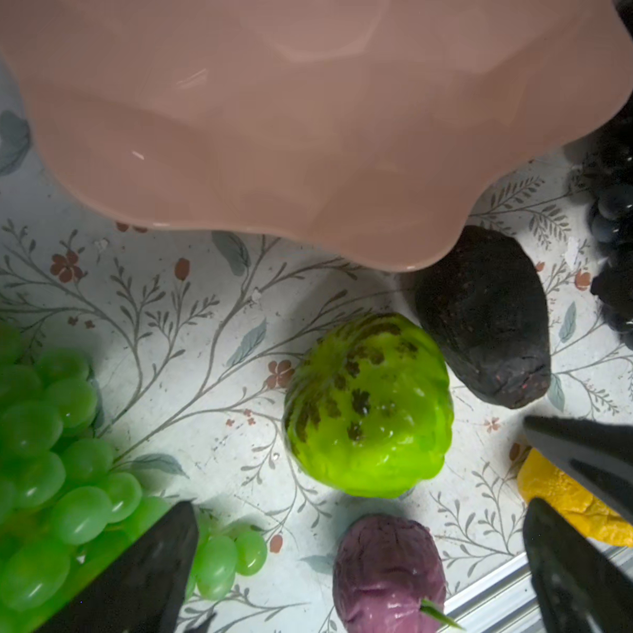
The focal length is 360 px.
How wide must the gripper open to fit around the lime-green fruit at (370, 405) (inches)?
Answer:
2.6 in.
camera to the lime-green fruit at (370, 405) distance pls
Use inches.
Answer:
4.9 in.
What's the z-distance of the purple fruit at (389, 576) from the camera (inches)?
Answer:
6.5 in.
